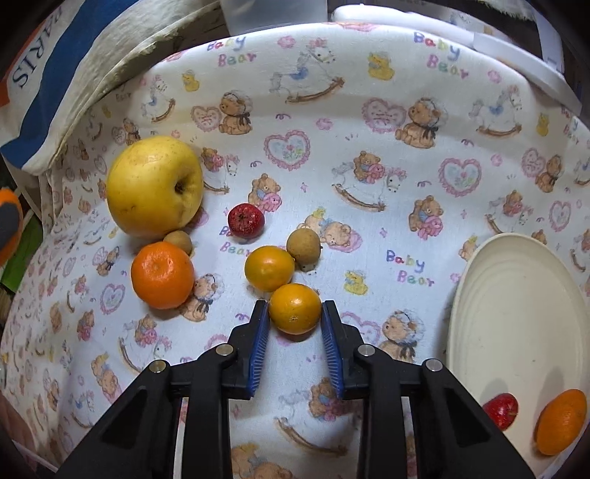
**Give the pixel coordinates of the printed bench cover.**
(369, 111)

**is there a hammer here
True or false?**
false

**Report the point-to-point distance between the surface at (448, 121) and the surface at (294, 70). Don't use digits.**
ten centimetres

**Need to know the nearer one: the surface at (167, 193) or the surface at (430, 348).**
the surface at (430, 348)

